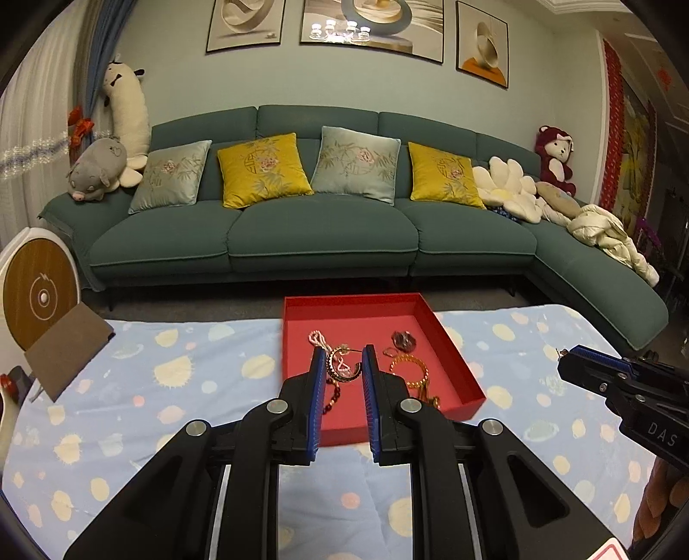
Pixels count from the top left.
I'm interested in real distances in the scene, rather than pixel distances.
the point at <275, 244> / the point at <230, 245> distance - 16.8 centimetres
the point at <275, 244> vs the point at <450, 289> nearer camera - the point at <275, 244>
true distance the point at <500, 348> to the point at <327, 437> - 34.6 centimetres
measured depth of the point at <230, 245> - 87.2 centimetres
depth order the point at <327, 437> vs the point at <500, 348> - farther - the point at <500, 348>
the point at <302, 110> observed depth - 126.6 centimetres
the point at <126, 385> distance from viewpoint - 28.2 centimetres
